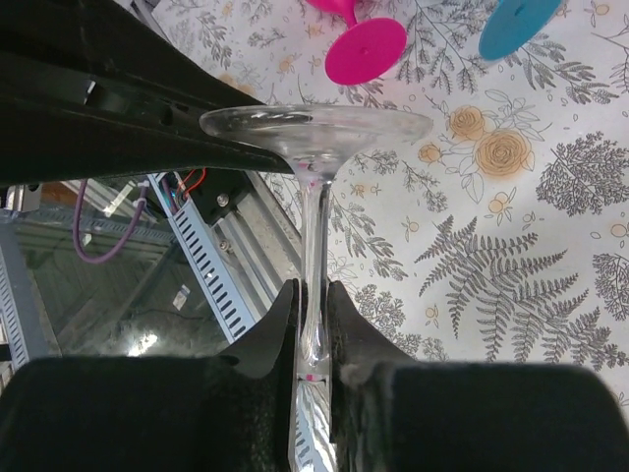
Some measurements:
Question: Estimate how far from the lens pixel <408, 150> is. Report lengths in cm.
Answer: 34.4 cm

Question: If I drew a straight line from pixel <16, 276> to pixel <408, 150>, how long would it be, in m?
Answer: 0.680 m

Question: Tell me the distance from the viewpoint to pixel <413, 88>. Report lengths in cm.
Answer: 35.0 cm

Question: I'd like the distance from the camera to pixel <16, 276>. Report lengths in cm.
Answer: 64.5 cm

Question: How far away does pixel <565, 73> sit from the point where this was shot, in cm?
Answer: 29.4 cm

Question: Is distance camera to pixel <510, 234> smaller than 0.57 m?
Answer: yes

